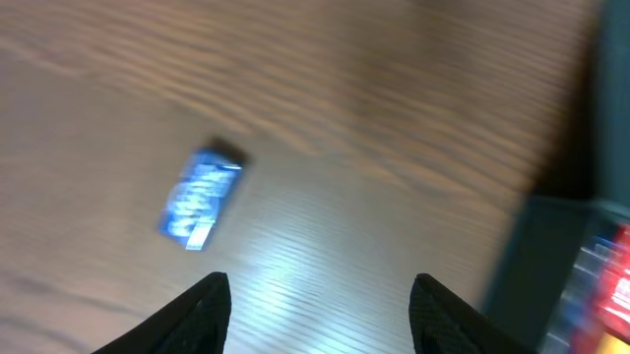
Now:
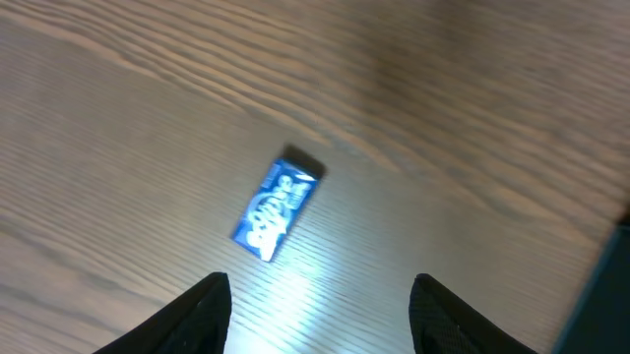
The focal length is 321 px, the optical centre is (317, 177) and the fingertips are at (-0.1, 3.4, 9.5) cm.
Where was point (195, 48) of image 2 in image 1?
[116, 46]
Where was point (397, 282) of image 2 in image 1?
[333, 266]
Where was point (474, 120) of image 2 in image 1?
[387, 103]
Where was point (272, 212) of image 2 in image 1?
[196, 201]
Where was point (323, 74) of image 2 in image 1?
[242, 65]
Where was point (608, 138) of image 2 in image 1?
[507, 113]
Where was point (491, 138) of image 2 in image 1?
[403, 119]
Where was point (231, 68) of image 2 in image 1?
[153, 64]
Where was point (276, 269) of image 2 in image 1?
[209, 259]
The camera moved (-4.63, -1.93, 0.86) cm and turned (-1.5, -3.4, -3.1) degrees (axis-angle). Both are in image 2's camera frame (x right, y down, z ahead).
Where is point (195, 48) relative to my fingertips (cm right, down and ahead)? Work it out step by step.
In image 1: (116, 46)
Lens distortion: small
With the camera's turn undone = (116, 46) rotated by (1.5, 3.4, 3.1) degrees = (147, 31)
Parallax in x = 147 - 195 = -48 px
Pixels from centre = 147 - 317 = -170 px
Depth = (focal length * move right - pixels from centre * move ahead) / parallax = (321 * (-4.63) - (-170) * 0.86) / (-48) = (-1486.23 - (-146.2)) / (-48) = -1340.03 / (-48) = 27.9 cm
Right of the camera = (x - centre x) * depth / focal length = (195 - 317) * 27.9 / 321 = -10.6 cm
Down from the camera = (y - centre y) * depth / focal length = (48 - 177) * 27.9 / 321 = -11.2 cm
From the fingertips = (right, down, depth) - fingertips = (-10.6, -11.2, 27.9) - (-0.1, 3.4, 9.5) = (-10.5, -14.6, 18.4) cm
Would closing now pinch that exact spot? no
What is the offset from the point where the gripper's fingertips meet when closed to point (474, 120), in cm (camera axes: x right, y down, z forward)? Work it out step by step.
In image 1: (387, 103)
Lens distortion: small
With the camera's turn undone = (387, 103) rotated by (1.5, 3.4, 3.1) degrees = (412, 97)
Parallax in x = 412 - 474 = -62 px
Pixels from centre = 412 - 317 = 95 px
Depth = (focal length * move right - pixels from centre * move ahead) / parallax = (321 * (-4.63) - 95 * 0.86) / (-62) = (-1486.23 - 81.7) / (-62) = -1567.93 / (-62) = 25.3 cm
Right of the camera = (x - centre x) * depth / focal length = (474 - 317) * 25.3 / 321 = 12.4 cm
Down from the camera = (y - centre y) * depth / focal length = (120 - 177) * 25.3 / 321 = -4.5 cm
From the fingertips = (right, down, depth) - fingertips = (12.4, -4.5, 25.3) - (-0.1, 3.4, 9.5) = (12.5, -7.9, 15.8) cm
Would closing now pinch that exact spot? no
